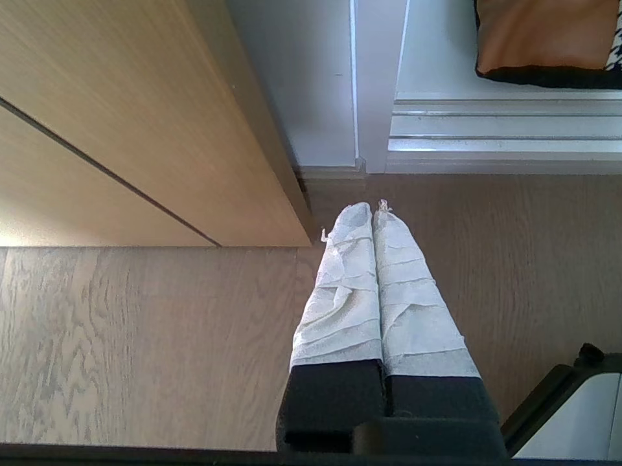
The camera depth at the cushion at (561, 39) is 578 millimeters.
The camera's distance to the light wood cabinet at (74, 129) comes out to 323 millimeters.
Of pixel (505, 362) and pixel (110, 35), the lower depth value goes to pixel (110, 35).
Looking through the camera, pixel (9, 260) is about 764 millimeters away.
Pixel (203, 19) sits 220 millimeters from the camera.
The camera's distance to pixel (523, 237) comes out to 690 millimeters.
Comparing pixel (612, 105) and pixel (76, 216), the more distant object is pixel (612, 105).
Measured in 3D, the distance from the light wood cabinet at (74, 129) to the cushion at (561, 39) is 621 millimeters.
